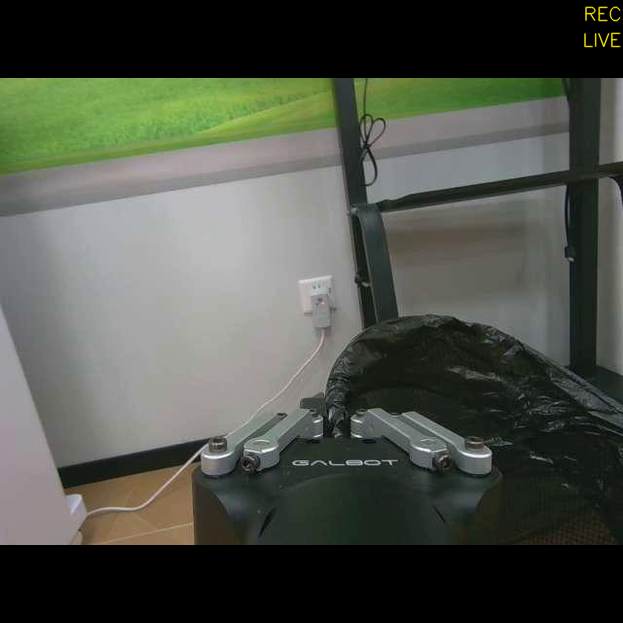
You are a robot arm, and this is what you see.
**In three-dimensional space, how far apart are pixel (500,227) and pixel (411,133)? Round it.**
Around 33 cm

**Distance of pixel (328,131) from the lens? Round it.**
Around 89 cm

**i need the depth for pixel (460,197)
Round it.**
Around 67 cm

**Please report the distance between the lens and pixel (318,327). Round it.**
Around 99 cm

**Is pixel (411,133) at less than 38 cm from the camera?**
No

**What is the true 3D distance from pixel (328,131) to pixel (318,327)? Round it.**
Around 47 cm

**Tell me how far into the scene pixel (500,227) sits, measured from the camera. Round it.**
Around 99 cm

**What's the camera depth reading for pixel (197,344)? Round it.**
Around 96 cm

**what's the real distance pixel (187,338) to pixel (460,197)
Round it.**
Around 69 cm

